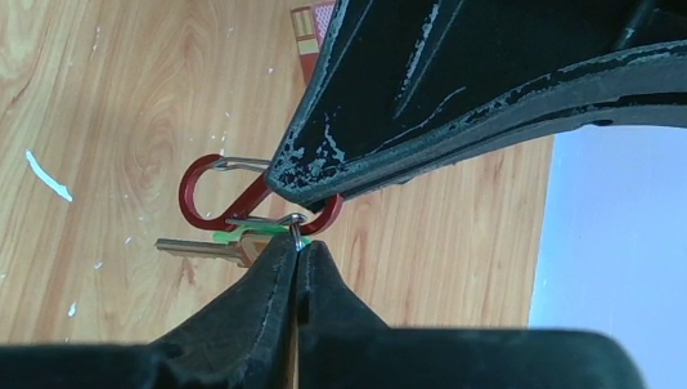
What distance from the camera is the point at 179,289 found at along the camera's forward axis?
0.335m

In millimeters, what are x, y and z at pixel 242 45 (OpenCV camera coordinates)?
(-66, -97, 356)

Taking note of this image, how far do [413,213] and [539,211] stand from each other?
0.269 meters

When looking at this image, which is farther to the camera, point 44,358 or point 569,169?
point 569,169

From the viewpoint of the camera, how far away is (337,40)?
0.445ft

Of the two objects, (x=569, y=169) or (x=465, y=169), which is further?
(x=569, y=169)

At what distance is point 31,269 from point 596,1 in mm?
273

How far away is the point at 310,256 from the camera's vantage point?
124mm

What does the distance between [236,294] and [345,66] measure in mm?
65

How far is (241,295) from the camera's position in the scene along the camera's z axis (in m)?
0.099

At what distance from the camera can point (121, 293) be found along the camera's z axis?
1.011 ft

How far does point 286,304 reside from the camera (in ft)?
0.318

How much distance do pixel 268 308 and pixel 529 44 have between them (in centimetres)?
7.9

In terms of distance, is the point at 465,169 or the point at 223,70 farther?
the point at 465,169

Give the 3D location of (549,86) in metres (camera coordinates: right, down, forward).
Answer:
(0.041, -0.021, 0.111)

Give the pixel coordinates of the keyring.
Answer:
(202, 187)

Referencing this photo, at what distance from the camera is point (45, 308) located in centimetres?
27.8

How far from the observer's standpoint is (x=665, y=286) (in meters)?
0.629
